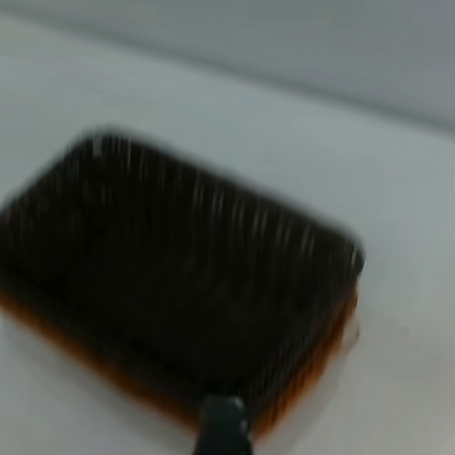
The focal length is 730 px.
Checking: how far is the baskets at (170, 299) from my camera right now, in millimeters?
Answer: about 695 millimeters
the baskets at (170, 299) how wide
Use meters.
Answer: about 0.194 meters
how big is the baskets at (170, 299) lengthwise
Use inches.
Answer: about 11.7 inches
